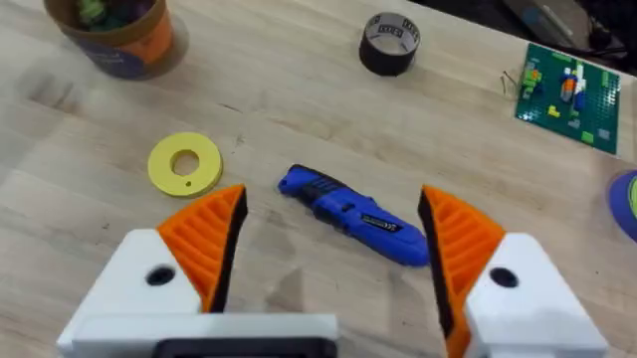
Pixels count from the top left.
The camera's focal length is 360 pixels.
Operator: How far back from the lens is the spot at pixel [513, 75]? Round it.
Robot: 59 cm.
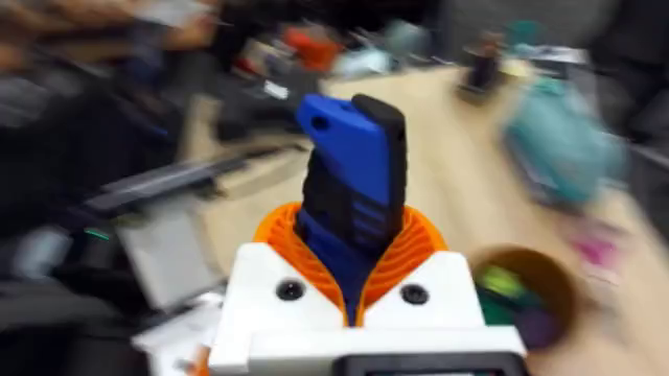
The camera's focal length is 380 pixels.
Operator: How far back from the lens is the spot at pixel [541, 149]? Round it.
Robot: 62 cm.
